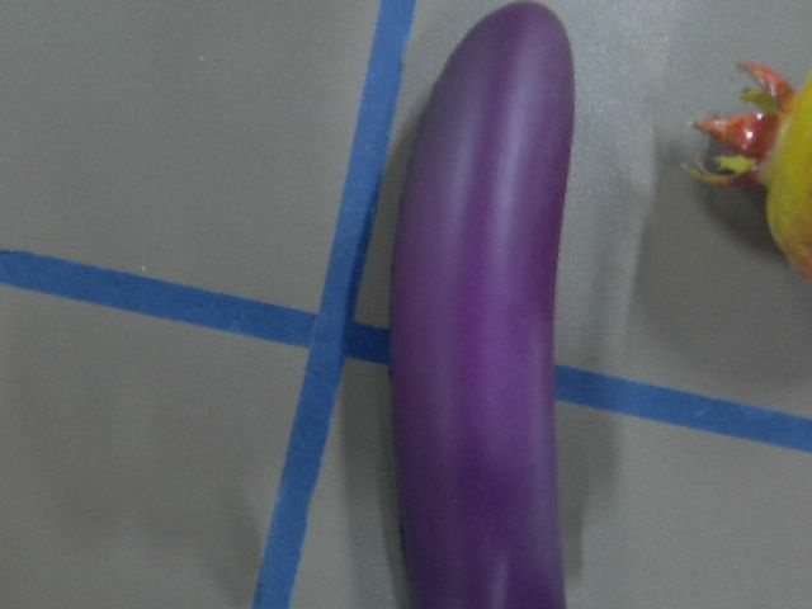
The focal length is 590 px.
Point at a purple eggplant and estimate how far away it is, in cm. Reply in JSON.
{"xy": [486, 180], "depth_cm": 13.1}
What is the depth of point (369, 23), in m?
0.167
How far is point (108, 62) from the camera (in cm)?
16.1
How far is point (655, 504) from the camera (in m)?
0.169
